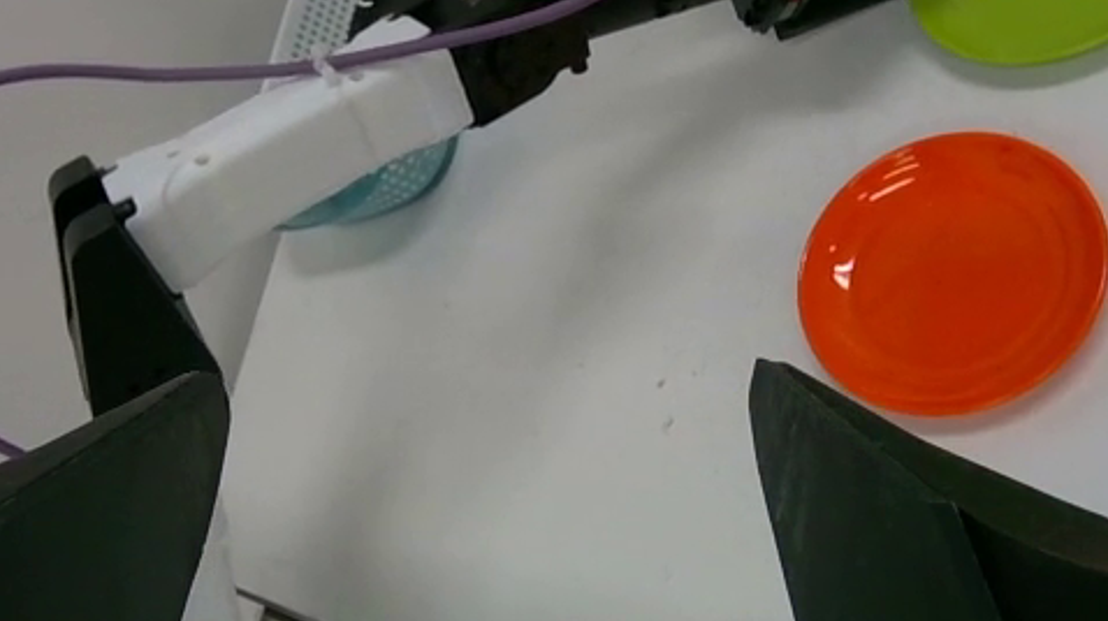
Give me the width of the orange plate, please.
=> 0.148 m
